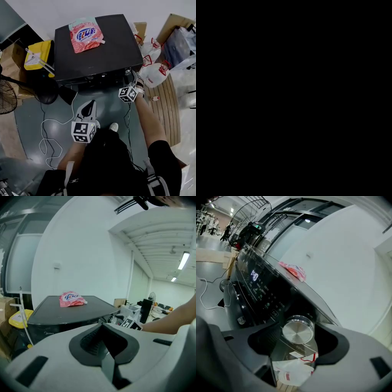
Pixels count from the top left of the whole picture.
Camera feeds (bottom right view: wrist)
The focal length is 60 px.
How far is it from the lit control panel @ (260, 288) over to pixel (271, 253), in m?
The distance separating the lit control panel @ (260, 288) and pixel (271, 253) is roughly 1.806 m.
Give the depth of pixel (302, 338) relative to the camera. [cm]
Pixel (302, 338) lies at roughly 9.9 cm from the camera.
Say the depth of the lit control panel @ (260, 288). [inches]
The lit control panel @ (260, 288) has a depth from the camera of 4.9 in.
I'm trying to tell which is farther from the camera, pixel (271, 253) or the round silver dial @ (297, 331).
Of the two, pixel (271, 253) and the round silver dial @ (297, 331), the farther is pixel (271, 253).
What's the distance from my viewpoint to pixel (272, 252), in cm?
The distance between the lens and pixel (272, 252) is 139.1 cm.
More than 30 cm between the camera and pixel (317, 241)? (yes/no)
Yes
